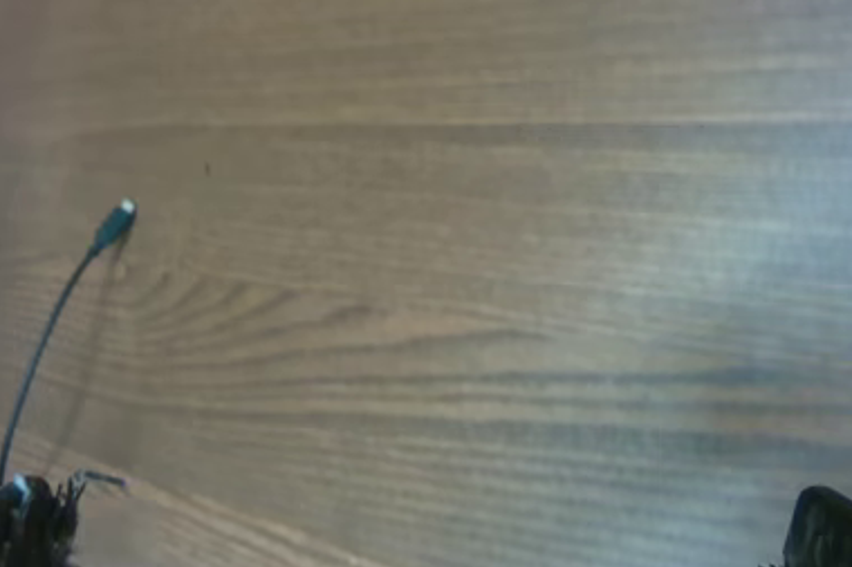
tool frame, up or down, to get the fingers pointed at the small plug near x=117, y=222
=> In gripper coordinates, pointing straight at the small plug near x=117, y=222 requires the gripper to move down.
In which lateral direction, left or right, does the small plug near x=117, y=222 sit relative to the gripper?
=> With respect to the fingers, the small plug near x=117, y=222 is located on the left.
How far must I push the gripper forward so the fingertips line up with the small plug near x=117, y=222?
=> In the gripper's forward direction, the gap from the tips to the small plug near x=117, y=222 measures 13.8 in.
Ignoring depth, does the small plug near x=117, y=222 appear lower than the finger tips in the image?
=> No.
